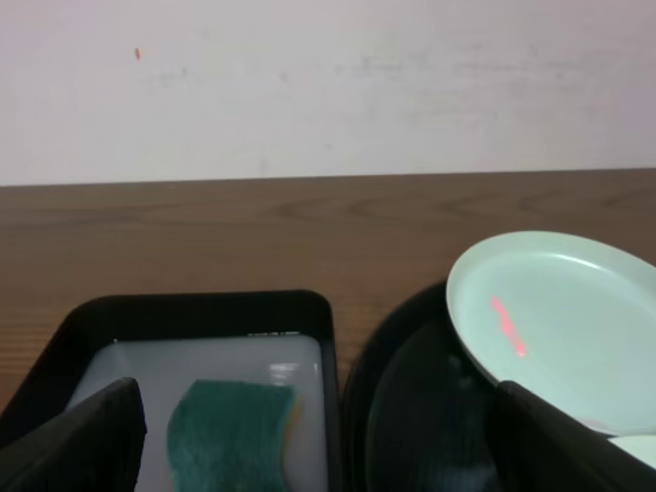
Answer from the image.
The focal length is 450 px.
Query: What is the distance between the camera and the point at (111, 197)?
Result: 55.3 centimetres
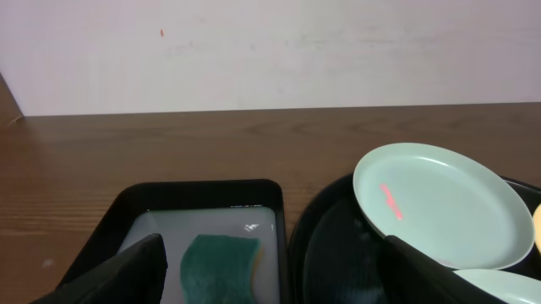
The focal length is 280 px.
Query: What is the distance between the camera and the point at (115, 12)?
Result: 48.8 centimetres
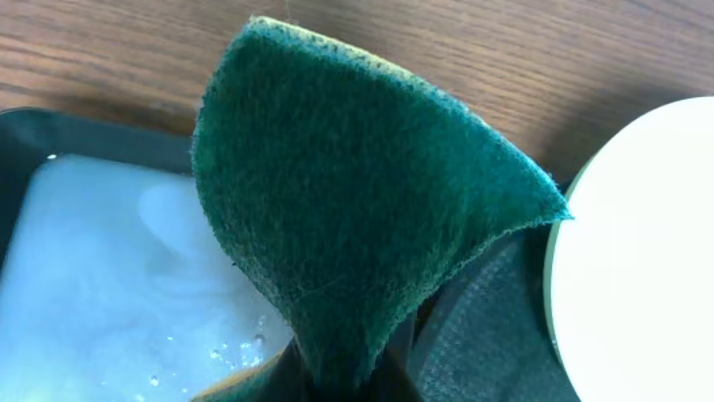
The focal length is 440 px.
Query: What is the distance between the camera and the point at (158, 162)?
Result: 20.1 centimetres
